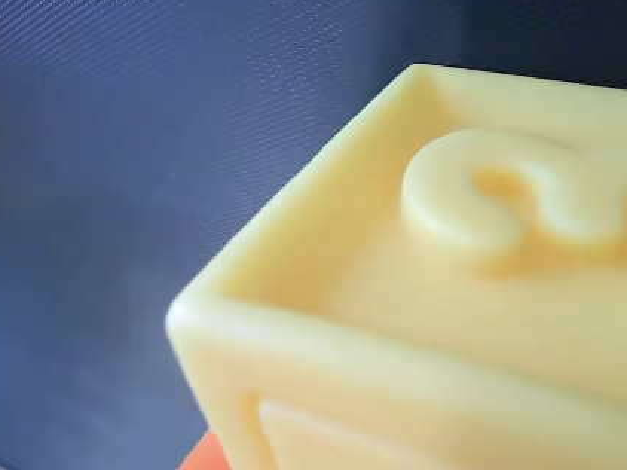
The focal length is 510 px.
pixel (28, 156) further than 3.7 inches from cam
Yes
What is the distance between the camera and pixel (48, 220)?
From the lens, pixel (48, 220) is about 9.3 inches away.
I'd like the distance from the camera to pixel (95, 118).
The camera's distance to pixel (95, 118) comes out to 7.7 inches.
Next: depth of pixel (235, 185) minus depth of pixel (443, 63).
The depth gap between pixel (443, 63) and the farther pixel (235, 185) is 1.9 inches.
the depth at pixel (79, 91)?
In this image, the depth of pixel (79, 91) is roughly 7.6 inches.
